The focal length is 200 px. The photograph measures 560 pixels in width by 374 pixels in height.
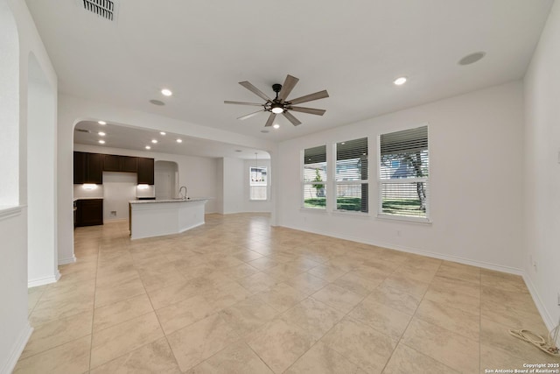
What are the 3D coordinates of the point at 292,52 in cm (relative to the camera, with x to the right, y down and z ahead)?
(15, -158, 231)

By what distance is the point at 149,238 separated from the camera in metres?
5.03

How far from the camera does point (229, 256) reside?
148 inches

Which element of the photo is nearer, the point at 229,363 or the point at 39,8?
the point at 229,363

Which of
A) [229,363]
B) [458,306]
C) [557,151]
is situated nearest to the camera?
[229,363]

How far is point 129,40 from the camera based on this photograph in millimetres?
2156

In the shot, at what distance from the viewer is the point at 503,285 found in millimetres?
2623

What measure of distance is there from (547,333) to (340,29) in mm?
3376

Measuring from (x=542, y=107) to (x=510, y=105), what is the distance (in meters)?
1.06

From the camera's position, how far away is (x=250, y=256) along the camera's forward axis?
3.76 meters

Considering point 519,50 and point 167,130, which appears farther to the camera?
point 167,130

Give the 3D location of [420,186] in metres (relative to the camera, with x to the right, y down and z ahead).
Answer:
(2.79, -0.02, 3.90)

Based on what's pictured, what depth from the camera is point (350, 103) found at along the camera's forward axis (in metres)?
3.75

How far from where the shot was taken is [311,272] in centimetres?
300

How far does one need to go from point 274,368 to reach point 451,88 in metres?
4.40

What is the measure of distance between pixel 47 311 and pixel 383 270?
420 cm

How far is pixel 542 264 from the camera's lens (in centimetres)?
212

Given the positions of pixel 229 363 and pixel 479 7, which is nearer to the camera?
pixel 229 363

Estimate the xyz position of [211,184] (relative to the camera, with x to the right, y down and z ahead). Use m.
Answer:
(-3.55, -0.14, 10.16)

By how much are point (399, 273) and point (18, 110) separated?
4.60 metres

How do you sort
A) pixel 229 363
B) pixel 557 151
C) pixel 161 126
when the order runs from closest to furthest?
pixel 229 363, pixel 557 151, pixel 161 126

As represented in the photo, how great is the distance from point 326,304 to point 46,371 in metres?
2.30

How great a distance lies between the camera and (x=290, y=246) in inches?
172
